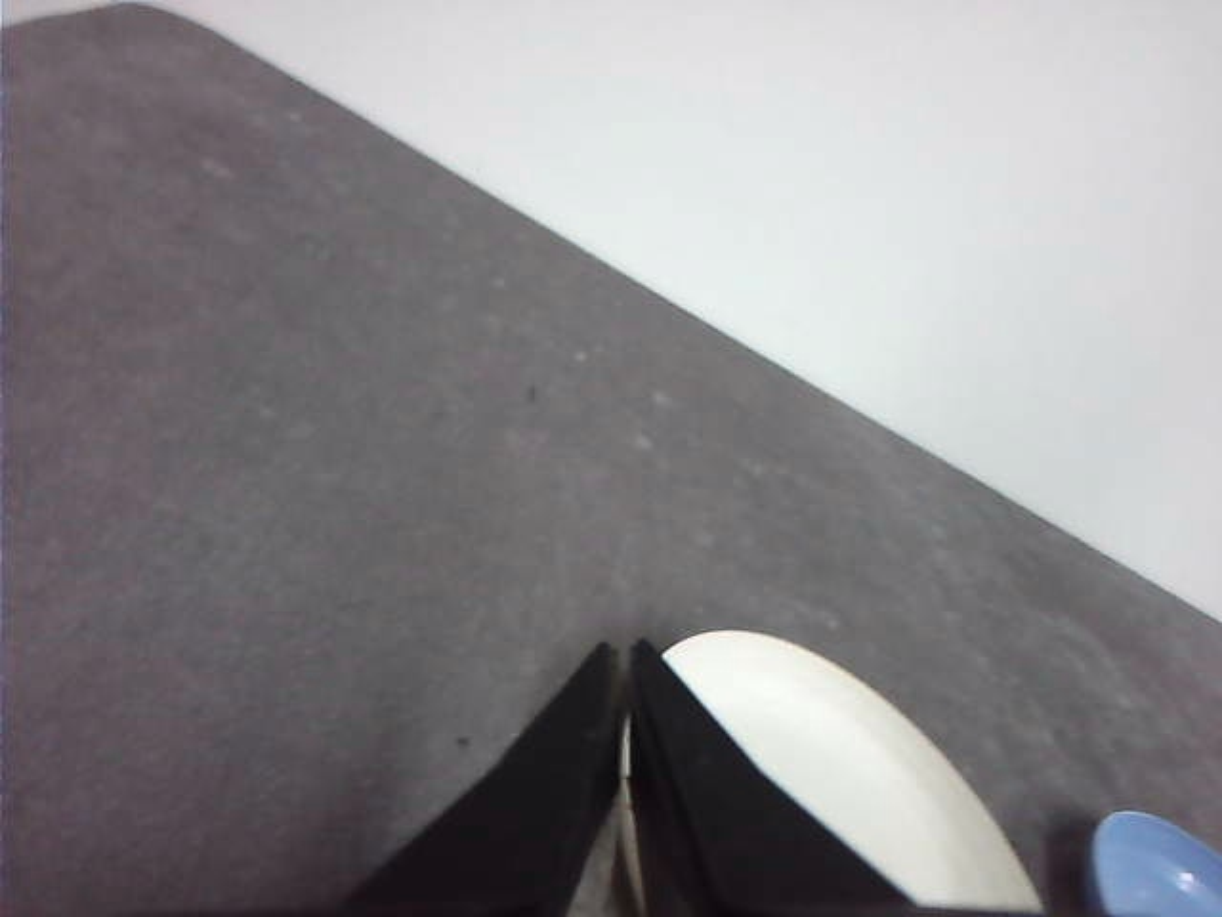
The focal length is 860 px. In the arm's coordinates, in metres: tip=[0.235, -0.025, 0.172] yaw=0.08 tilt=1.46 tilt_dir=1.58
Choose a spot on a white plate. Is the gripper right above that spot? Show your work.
White plate: at (821, 767)
Going straight down, the gripper lands: below the picture
Error right in the picture: about 0.184 m
Error up in the picture: about 0.179 m
Picture right, in the arm's axes = (cos(yaw), sin(yaw)) = (cos(0.08), sin(0.08)) = (0.997, 0.080)
Picture up, in the arm's axes = (-sin(yaw), cos(yaw)) = (-0.080, 0.997)
Move = error right * picture right + error up * picture up = 0.184 * (0.997, 0.080) + 0.179 * (-0.080, 0.997) = (0.169, 0.193) m
Goal = tip + move = (0.235, -0.025) + (0.169, 0.193) = (0.404, 0.168) m
Distance to move = sqrt(0.169^2 + 0.193^2) = 0.257 m
Lined up (within 0.02 m)? 0.257 >= 0.02, so no
